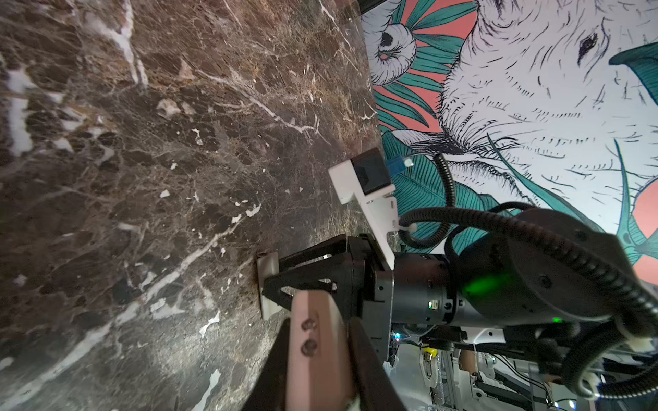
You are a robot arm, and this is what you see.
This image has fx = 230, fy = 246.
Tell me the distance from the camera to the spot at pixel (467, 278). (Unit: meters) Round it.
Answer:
0.17
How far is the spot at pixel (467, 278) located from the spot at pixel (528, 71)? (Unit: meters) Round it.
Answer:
0.67
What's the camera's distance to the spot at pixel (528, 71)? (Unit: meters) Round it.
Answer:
0.57
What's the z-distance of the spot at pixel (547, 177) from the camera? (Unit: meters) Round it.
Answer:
0.58
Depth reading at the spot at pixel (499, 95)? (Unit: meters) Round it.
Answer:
0.60
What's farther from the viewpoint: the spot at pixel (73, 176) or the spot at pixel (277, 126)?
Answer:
spot at pixel (277, 126)
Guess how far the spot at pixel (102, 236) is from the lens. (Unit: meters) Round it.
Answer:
0.13
